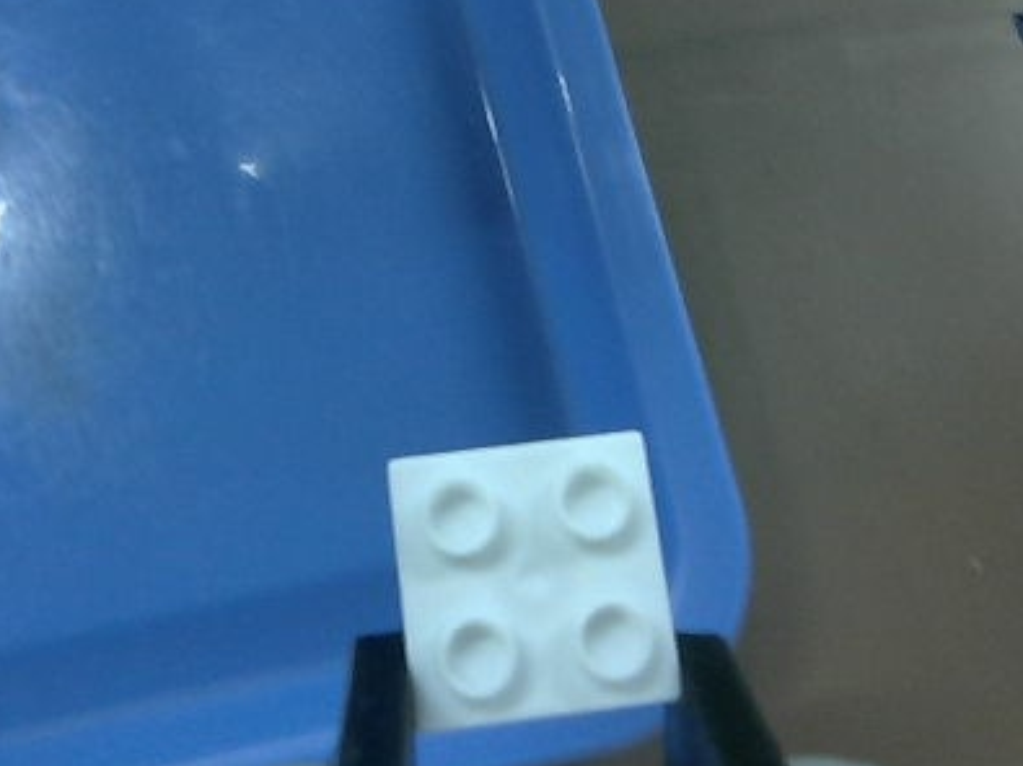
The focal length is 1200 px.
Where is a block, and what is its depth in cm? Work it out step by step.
Pixel: (534, 599)
Edges: (515, 446), (549, 716)
Apparent size = √((549 - 515)² + (716 - 446)²) = 272 px
Physical size ≈ 3.1 cm
Depth = focal length × physical size / apparent size = 1200 × 3.1 / 272 = 13.7 cm
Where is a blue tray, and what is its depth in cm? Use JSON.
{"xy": [6, 549], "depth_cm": 25.5}
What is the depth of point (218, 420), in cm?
26.3
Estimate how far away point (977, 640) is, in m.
0.250
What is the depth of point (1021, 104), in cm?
28.7
